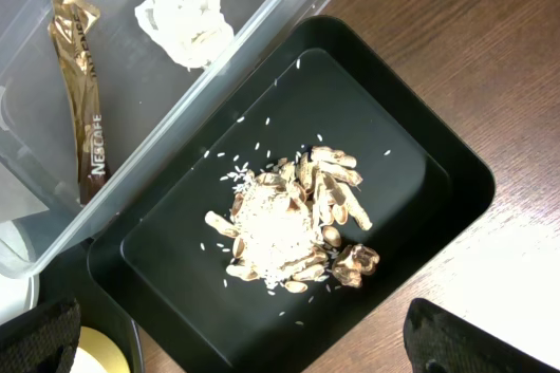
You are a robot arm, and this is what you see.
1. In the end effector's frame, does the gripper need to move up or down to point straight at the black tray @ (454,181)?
Down.
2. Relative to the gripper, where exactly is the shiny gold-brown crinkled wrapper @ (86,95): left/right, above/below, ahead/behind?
4.9 inches to the left, 1.0 inches up, 8.2 inches forward.
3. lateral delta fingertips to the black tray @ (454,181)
6.8 inches to the right.
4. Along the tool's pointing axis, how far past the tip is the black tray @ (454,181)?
Roughly 7.2 inches.
